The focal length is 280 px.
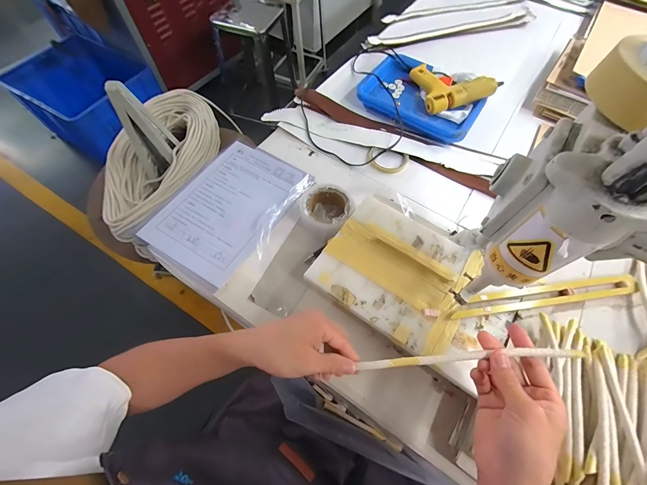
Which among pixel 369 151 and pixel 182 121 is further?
pixel 182 121

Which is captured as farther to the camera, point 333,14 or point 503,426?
point 333,14

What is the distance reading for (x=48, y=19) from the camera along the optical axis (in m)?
1.483

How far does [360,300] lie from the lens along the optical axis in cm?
42.9

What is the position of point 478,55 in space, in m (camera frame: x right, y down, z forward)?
(0.458, -0.551, 0.833)

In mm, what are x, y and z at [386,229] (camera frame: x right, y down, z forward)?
(108, -22, 487)

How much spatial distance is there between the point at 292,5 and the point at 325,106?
38.93 inches

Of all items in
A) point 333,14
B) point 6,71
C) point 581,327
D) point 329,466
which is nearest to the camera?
point 581,327

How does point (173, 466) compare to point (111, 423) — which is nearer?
point (173, 466)

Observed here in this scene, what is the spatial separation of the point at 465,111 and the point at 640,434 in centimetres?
63.0

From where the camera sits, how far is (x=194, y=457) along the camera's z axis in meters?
0.311

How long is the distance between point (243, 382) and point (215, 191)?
40.4 cm

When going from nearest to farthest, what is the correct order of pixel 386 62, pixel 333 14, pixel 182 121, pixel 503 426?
1. pixel 503 426
2. pixel 386 62
3. pixel 182 121
4. pixel 333 14

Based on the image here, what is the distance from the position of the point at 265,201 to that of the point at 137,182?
1.760ft

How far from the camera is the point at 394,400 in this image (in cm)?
42.4

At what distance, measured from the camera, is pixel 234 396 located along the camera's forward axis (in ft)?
1.939

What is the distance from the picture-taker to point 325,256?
465 mm

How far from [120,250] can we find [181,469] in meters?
0.857

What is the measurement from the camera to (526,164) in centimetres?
26.4

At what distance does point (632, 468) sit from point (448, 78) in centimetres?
75.6

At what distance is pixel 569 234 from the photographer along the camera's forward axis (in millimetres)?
217

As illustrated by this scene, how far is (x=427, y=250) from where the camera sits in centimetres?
47.0

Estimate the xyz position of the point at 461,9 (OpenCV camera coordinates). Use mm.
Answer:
(446, -756, 915)
